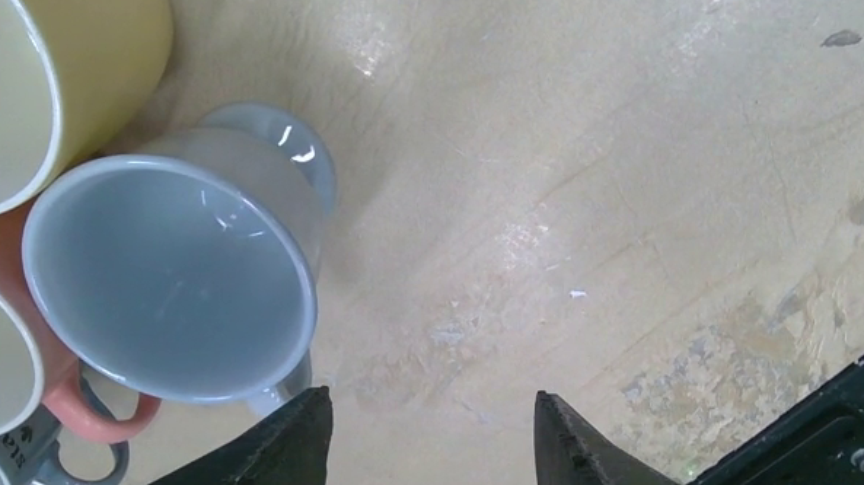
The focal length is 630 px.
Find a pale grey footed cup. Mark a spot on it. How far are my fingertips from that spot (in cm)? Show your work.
Where the fingertips would meet: at (431, 404), depth ≈ 14.8 cm
Pale grey footed cup: at (175, 230), depth ≈ 21.6 cm
Ahead = object depth − fingertip depth = 21.6 − 14.8 = 6.8 cm
Right of the fingertips ≈ -9.3 cm
Down from the fingertips ≈ -4.9 cm
Distance = √(ahead² + right² + down²) = √(6.8² + (-9.3)² + (-4.9)²) = 12.5 cm
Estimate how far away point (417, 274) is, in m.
0.294
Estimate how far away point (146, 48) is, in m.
0.207
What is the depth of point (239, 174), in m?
0.183
